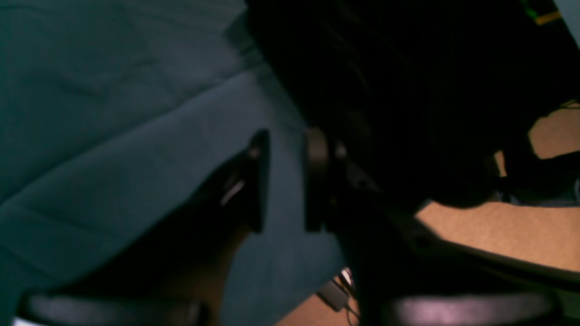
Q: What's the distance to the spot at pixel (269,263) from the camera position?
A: 17.9 centimeters
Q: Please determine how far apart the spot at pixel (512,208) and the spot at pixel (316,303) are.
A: 106.6 centimeters
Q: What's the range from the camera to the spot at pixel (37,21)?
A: 17.9 centimeters
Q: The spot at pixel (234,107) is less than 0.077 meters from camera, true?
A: no
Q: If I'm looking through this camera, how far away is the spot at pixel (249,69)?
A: 19.2 centimeters
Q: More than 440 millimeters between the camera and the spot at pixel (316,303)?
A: yes
